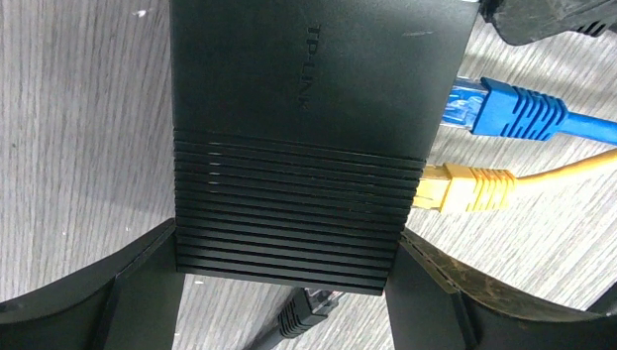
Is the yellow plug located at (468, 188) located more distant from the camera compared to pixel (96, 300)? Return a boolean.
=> True
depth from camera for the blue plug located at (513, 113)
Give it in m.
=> The camera is 0.113m from the blue plug located at (513, 113).
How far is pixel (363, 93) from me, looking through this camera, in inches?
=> 3.9in, roughly.
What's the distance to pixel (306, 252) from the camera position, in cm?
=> Estimated at 12.4cm.
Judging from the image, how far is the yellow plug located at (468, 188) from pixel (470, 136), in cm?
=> My estimate is 2.7cm.
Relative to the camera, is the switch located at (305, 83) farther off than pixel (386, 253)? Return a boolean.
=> False
